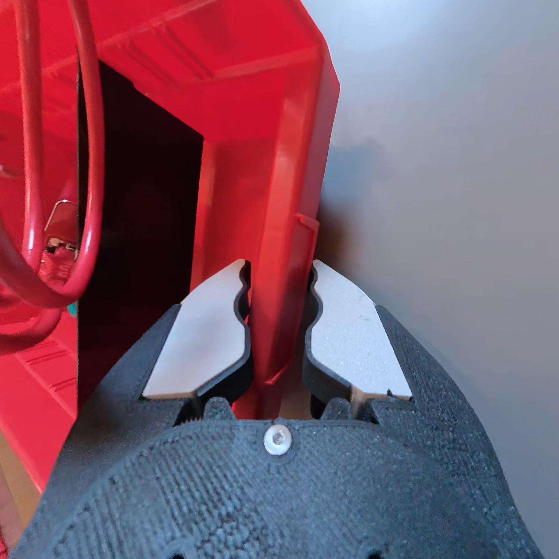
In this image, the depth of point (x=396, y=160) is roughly 12 centimeters.
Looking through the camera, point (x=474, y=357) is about 11 centimeters away.
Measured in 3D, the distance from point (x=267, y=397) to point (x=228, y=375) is 6 centimeters.
